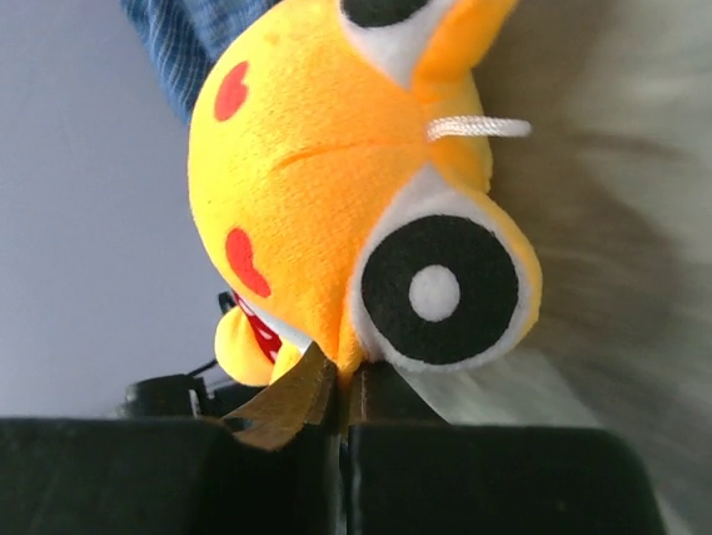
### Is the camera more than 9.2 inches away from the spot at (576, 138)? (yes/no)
no

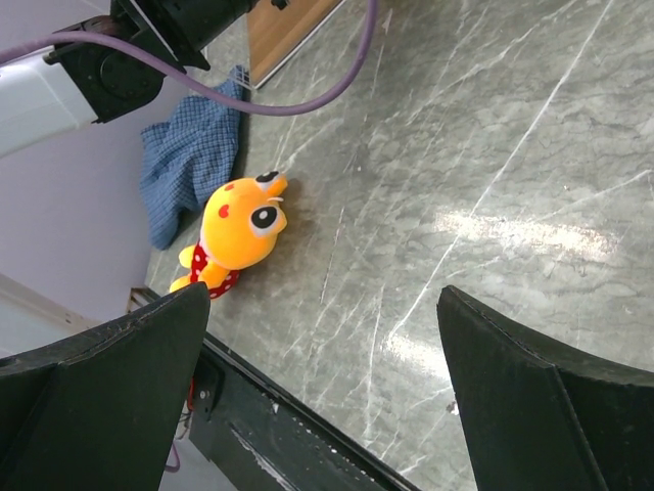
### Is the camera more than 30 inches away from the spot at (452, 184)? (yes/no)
no

